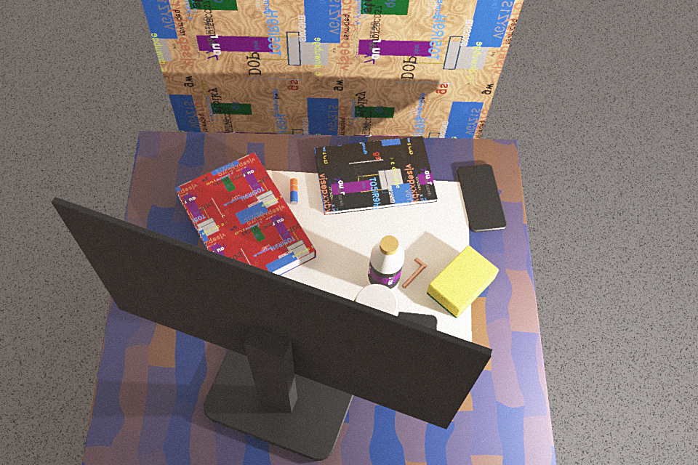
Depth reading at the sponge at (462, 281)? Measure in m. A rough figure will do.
Roughly 1.3 m from the viewpoint.
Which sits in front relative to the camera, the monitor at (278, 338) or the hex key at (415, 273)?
The monitor is nearer.
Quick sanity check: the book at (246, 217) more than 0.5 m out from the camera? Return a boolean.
true
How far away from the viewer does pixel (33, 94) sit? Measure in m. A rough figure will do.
2.4 m.
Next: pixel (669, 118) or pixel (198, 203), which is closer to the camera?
Pixel (198, 203) is closer to the camera.
